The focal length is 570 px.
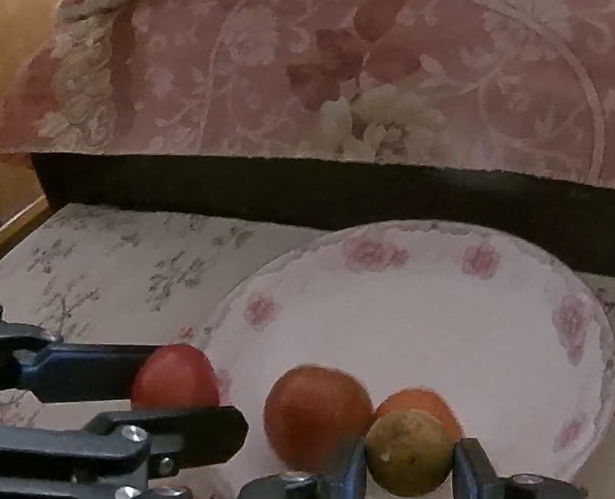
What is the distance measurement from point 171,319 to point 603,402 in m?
0.24

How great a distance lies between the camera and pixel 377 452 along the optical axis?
0.13 m

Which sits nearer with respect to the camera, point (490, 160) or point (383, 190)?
point (490, 160)

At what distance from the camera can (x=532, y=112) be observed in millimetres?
261

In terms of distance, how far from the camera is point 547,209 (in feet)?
0.91

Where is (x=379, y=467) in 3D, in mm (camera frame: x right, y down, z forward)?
(17, 53, 132)

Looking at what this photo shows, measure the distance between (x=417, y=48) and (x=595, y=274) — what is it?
5.99 inches

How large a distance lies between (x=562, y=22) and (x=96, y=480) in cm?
26.4

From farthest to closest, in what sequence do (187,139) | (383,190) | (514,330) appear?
(187,139) > (383,190) > (514,330)

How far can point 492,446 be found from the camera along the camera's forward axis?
0.21 meters

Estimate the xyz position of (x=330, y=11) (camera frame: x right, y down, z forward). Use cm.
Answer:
(0.9, -13.4, 30.4)

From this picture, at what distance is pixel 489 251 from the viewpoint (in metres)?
0.28

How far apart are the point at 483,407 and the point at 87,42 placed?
0.39 m

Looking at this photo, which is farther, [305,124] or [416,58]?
[305,124]

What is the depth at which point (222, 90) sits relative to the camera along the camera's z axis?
359 mm

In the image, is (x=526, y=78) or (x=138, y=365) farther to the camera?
(x=526, y=78)

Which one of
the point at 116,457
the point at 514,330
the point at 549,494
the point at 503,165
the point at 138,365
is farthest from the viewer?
the point at 503,165

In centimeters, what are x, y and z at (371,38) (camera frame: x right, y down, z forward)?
(3.1, -11.4, 29.5)

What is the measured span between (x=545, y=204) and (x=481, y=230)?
1.45 inches

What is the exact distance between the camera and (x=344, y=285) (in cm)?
29.5

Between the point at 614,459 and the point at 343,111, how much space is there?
225 mm

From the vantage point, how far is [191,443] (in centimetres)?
15.4

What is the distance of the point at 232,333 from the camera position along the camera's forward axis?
0.27 m
